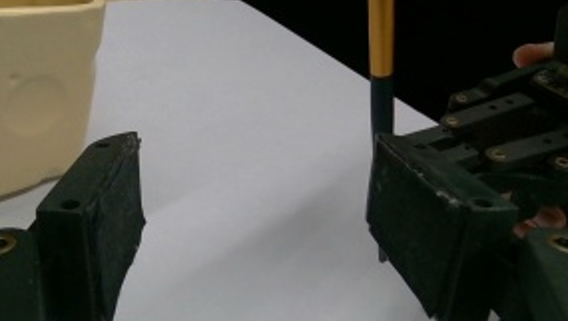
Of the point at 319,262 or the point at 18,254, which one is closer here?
the point at 18,254

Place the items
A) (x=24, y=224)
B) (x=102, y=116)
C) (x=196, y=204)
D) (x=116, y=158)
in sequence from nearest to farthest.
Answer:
(x=116, y=158) → (x=24, y=224) → (x=196, y=204) → (x=102, y=116)

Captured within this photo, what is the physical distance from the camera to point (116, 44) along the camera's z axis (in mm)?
393

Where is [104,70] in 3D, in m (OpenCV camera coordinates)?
(-0.152, -0.076, 0.352)

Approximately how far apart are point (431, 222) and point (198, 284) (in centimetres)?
17.0

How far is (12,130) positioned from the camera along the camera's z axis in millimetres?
190

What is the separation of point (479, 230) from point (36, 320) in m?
0.070

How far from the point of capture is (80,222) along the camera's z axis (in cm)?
6.7

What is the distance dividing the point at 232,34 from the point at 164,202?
0.311 m

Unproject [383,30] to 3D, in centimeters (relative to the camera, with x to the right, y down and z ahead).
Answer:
(3.2, -4.3, 14.8)

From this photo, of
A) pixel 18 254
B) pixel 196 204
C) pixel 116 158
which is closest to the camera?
pixel 18 254

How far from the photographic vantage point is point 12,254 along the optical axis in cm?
6.4

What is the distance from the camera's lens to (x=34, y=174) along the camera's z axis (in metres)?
0.219

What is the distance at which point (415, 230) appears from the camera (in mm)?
92

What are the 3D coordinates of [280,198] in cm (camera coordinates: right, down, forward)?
(-0.4, 2.7, 31.6)

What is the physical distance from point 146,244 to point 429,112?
0.969 metres

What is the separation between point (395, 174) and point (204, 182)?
0.213m

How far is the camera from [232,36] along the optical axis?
1.684ft

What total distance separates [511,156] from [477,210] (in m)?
0.128

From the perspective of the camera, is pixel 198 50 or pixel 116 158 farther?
pixel 198 50

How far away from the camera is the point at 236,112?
0.383 m

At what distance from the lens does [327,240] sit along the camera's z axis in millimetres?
302

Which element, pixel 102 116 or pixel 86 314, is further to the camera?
pixel 102 116
